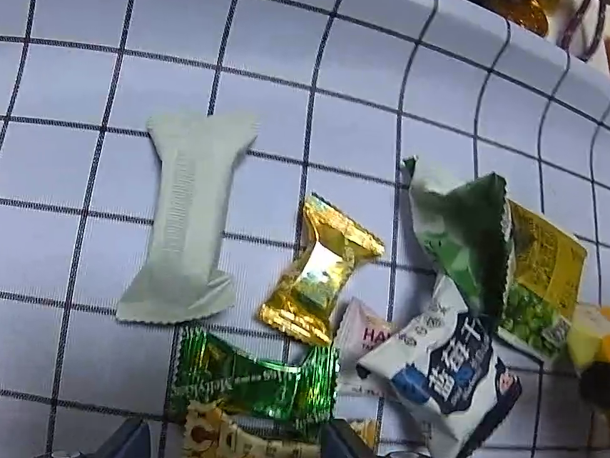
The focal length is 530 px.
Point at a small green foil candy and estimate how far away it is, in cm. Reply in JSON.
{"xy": [214, 371], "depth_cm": 18.5}
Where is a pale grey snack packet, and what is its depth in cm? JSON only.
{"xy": [178, 284], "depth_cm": 17.6}
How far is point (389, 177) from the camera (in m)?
0.217
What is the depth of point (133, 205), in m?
0.198
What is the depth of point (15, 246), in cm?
18.8
